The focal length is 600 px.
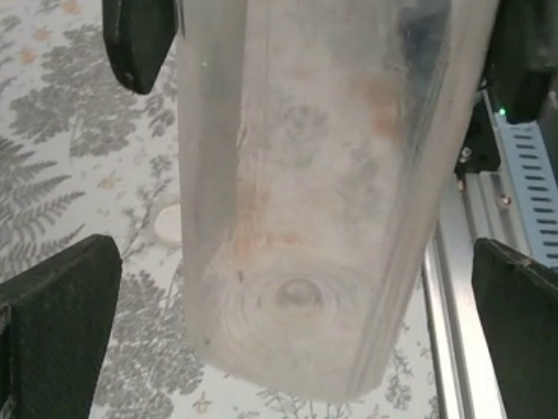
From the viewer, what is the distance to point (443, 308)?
1.436ft

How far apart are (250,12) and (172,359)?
328mm

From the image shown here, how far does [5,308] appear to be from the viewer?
9.9 cm

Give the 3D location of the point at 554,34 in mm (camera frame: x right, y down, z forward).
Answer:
(40, -25, 83)

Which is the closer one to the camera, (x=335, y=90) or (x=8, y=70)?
(x=335, y=90)

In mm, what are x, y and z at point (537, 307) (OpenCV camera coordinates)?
(46, 17, 106)

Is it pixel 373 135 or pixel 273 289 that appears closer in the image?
pixel 373 135

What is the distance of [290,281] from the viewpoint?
0.145 metres

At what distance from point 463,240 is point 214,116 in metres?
0.388

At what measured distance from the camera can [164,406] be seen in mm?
382

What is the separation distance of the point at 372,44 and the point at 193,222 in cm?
5.9

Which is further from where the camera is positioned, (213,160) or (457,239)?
(457,239)

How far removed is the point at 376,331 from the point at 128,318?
0.947 ft

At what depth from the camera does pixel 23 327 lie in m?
0.101

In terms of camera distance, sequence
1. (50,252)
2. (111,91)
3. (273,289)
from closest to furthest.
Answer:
(273,289) → (50,252) → (111,91)

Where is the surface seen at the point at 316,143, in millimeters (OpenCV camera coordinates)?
(8, -14, 121)

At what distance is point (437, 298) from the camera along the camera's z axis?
441 millimetres

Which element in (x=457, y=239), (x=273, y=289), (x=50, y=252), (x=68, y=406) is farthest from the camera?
(x=457, y=239)

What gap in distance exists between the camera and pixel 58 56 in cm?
52.8

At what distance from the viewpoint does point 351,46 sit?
10.6 cm

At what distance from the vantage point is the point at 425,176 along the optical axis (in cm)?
12.1

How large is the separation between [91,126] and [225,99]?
40.4 cm

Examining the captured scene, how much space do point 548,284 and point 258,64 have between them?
0.218 feet
